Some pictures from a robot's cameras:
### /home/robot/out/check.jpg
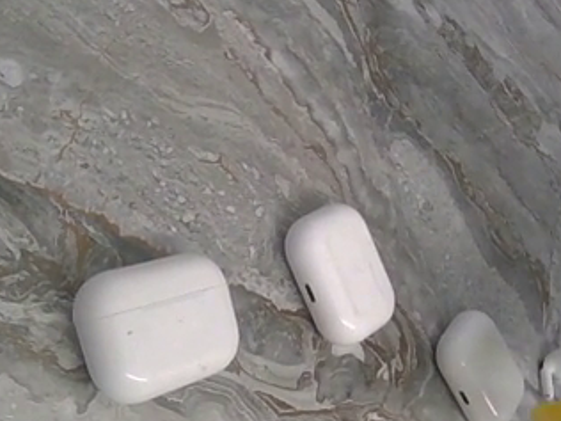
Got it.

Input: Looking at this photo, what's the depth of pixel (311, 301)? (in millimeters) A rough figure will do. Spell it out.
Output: two hundred ninety-five millimetres
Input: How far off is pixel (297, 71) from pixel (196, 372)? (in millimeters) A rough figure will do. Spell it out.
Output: one hundred sixty-seven millimetres
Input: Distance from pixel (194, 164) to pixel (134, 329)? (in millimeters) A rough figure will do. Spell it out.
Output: eighty-six millimetres
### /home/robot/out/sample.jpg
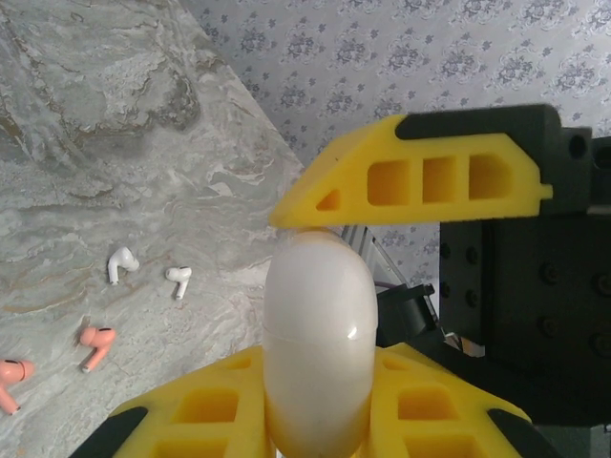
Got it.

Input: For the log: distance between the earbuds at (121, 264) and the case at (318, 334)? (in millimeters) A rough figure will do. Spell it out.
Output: two hundred ninety-three millimetres
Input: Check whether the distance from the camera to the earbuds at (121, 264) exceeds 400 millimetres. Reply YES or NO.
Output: NO
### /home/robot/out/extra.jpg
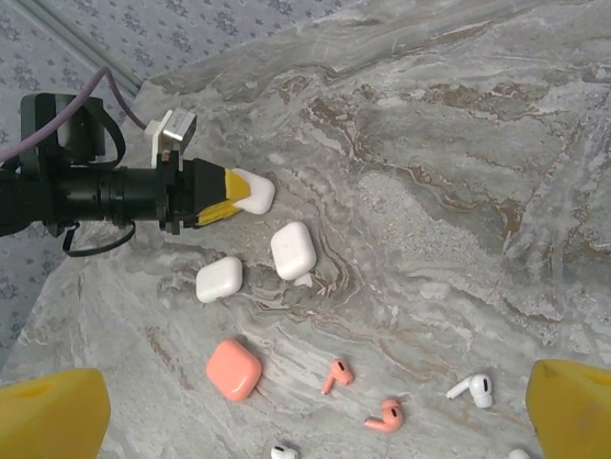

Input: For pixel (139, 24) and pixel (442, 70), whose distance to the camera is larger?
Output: pixel (139, 24)
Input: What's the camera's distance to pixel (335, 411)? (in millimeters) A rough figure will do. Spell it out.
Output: three hundred fifty-four millimetres
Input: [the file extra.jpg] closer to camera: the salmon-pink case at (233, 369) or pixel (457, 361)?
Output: pixel (457, 361)
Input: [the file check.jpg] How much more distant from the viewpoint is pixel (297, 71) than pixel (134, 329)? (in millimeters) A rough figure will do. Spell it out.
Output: one hundred twenty-five millimetres
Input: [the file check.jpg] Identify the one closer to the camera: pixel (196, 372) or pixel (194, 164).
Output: pixel (196, 372)
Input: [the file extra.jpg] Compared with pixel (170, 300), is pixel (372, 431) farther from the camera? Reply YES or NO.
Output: NO
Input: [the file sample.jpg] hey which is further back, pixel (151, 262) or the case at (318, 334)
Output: pixel (151, 262)
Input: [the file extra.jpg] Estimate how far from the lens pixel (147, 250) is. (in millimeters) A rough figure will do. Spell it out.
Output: six hundred four millimetres
